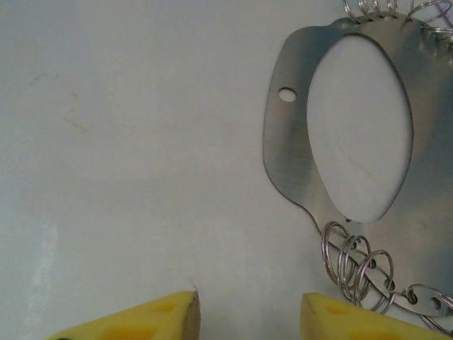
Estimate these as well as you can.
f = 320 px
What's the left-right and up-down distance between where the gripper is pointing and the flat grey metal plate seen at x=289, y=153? Right 1.7 cm, up 2.6 cm
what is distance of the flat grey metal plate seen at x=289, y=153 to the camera 13.8 cm
